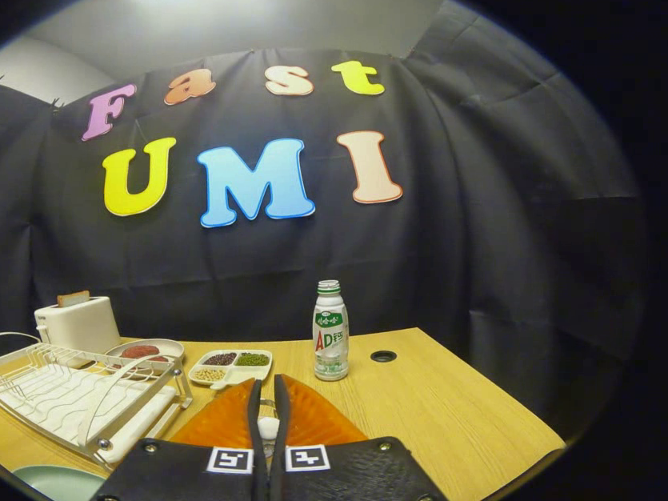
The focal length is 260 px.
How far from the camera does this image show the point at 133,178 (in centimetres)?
64.5

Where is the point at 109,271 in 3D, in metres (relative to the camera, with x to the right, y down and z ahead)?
(-0.708, 0.061, 0.609)

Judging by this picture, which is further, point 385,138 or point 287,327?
point 385,138

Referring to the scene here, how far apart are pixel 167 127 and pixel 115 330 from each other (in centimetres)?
77.7

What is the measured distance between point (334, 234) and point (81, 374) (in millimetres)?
753

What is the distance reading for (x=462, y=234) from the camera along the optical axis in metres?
0.790

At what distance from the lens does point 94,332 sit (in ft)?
1.250

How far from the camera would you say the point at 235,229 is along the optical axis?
0.709m

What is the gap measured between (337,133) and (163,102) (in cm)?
66.4

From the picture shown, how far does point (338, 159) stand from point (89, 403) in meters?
0.915

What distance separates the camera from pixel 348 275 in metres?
0.755

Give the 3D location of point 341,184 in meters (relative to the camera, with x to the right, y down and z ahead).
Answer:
(0.029, -0.228, 0.775)

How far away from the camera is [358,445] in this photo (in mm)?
63

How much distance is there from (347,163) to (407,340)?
60.0 centimetres

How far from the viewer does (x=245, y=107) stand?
0.741 meters

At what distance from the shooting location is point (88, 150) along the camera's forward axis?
0.597 m

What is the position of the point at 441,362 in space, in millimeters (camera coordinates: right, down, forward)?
(224, 237, 440)

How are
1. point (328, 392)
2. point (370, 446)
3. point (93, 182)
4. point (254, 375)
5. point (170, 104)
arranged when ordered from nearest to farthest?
point (370, 446) < point (328, 392) < point (254, 375) < point (93, 182) < point (170, 104)

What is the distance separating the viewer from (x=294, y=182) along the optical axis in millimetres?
749

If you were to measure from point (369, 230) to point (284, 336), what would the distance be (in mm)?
436

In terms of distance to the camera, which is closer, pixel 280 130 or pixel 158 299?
pixel 158 299

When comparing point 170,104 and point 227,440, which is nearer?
point 227,440

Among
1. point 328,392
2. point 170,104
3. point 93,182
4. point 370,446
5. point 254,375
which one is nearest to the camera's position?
point 370,446
